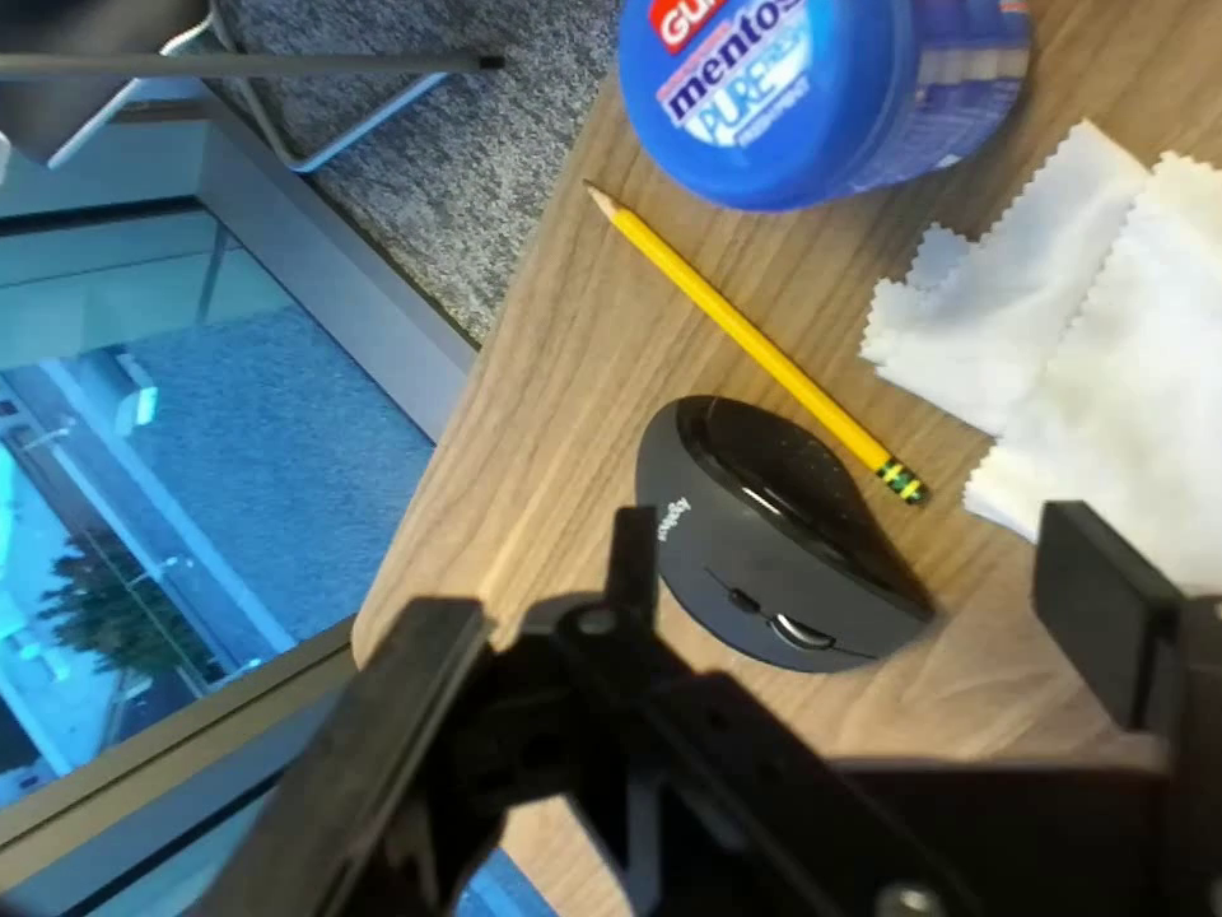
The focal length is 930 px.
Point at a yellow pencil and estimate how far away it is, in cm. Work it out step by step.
Position in the image: (755, 343)
Edge pixels: (587, 188), (923, 501)
Size in pixels = sqrt((923 - 587)**2 + (501 - 188)**2) = 459 px
True size ~ 14.8 cm
Distance = focal length * true size / size in pixels = 930 * 14.8 / 459 = 30.0 cm
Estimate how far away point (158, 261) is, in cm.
156.4
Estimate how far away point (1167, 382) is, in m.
0.228
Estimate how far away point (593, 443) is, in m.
0.346
